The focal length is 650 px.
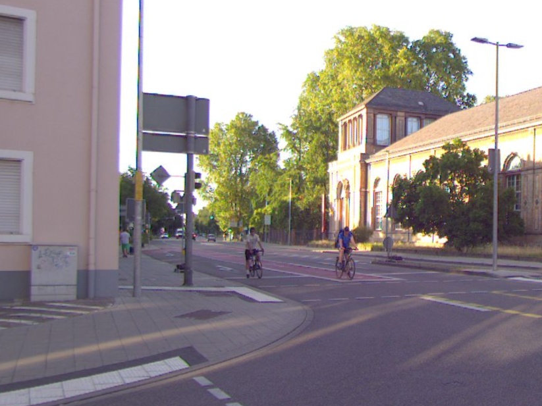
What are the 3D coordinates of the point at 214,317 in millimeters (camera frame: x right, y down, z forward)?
(-927, 1897, 11430)

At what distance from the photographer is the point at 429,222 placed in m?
49.6

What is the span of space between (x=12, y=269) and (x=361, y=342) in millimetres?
7740

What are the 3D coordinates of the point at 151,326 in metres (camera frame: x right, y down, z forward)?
(-1.78, 1.83, 10.46)

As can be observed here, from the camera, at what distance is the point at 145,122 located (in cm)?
1886

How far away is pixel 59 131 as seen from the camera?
14050mm

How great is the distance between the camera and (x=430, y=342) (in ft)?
28.5

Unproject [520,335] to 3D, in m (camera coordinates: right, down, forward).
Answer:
(3.66, 1.88, 9.02)

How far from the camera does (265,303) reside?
44.9ft

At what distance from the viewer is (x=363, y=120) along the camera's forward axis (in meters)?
76.7

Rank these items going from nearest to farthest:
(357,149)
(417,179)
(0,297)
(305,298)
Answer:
(0,297) → (305,298) → (417,179) → (357,149)

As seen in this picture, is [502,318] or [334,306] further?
[334,306]

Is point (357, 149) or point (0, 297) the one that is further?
point (357, 149)

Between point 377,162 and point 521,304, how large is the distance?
60085 mm

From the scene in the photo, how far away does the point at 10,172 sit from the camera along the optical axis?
13.8 metres

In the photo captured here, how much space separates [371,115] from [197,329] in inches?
2717

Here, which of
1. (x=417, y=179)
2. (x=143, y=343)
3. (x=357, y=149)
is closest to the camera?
(x=143, y=343)

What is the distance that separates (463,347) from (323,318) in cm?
359

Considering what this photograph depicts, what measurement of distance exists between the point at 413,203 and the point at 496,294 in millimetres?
32451

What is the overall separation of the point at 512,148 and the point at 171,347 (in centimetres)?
4489

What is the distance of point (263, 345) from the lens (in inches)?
360

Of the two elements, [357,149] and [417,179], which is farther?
[357,149]

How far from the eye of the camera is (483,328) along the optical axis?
9762 millimetres
